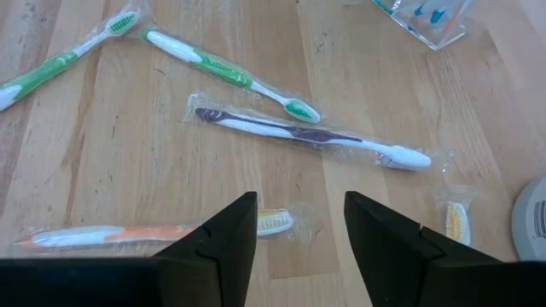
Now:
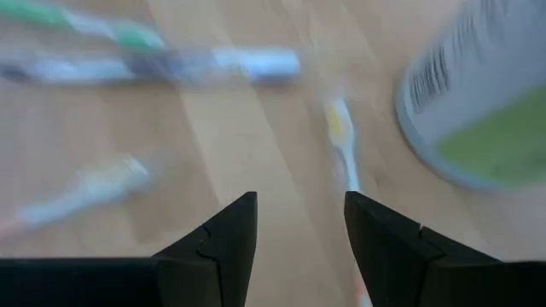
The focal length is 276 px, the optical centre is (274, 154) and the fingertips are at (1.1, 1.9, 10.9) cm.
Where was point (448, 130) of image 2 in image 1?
out of view
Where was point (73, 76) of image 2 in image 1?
[248, 128]
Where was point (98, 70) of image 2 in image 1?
[267, 128]
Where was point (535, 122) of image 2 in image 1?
out of view
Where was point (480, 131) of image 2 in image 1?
out of view
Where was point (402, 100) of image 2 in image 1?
[523, 220]
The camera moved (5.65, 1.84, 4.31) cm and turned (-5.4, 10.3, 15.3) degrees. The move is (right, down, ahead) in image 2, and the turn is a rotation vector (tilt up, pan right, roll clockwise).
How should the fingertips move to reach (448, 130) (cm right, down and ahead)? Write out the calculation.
Match in image 1: out of view, so can't triangulate
Estimated depth ≈ 14.2 cm
Right of the camera ≈ 9.1 cm
Down from the camera ≈ -1.2 cm
From the fingertips = (right, down, depth) - fingertips = (9.1, -1.2, 14.2) - (1.1, 1.9, 10.9) = (8.0, -3.1, 3.3) cm
Between the fingers? no
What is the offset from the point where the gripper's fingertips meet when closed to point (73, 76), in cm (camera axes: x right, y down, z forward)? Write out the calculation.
Match in image 1: (248, 128)
Lens distortion: small
With the camera's turn undone = (248, 128) rotated by (5.4, -10.3, -15.3) degrees = (187, 115)
Shift in x = 187 - 73 = 114 px
Pixels from centre = 187 - 274 = -87 px
Depth = (focal length * move right - pixels from centre * move ahead) / shift = (276 * 5.65 - (-87) * 4.31) / 114 = (1559.4 - (-374.97)) / 114 = 1934.37 / 114 = 17.0 cm
Right of the camera ≈ -12.6 cm
Down from the camera ≈ -4.9 cm
From the fingertips = (right, down, depth) - fingertips = (-12.6, -4.9, 17.0) - (1.1, 1.9, 10.9) = (-13.7, -6.8, 6.1) cm
Between the fingers? no
